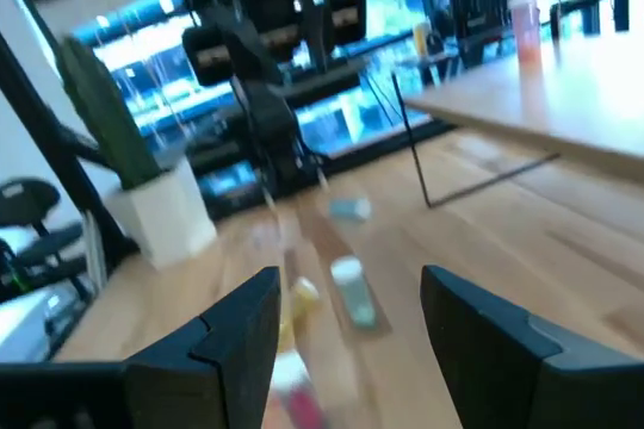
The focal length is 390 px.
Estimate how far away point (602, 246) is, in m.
0.33
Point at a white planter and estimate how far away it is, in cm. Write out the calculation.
Position in the image: (158, 210)
Edge pixels: (147, 184), (184, 257)
Size in pixels = √((184 − 147)² + (257 − 184)²) = 82 px
Physical size ≈ 13.1 cm
Depth = focal length × physical size / size in pixels = 390 × 13.1 / 82 = 62.3 cm
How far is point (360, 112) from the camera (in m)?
3.37
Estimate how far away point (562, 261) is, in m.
0.33
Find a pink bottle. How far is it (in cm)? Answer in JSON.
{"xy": [525, 36], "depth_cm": 39.7}
